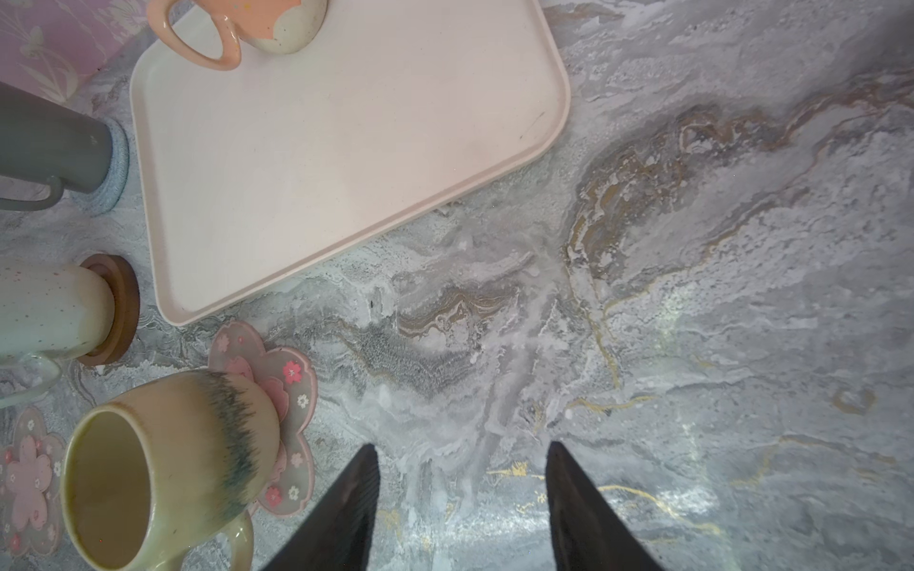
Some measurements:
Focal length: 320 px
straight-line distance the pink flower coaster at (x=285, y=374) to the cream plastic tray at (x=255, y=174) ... 163 mm
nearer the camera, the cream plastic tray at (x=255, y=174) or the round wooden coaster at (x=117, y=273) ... The cream plastic tray
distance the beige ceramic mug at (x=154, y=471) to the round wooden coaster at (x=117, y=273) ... 266 mm
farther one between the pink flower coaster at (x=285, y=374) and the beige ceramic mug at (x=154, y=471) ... The pink flower coaster
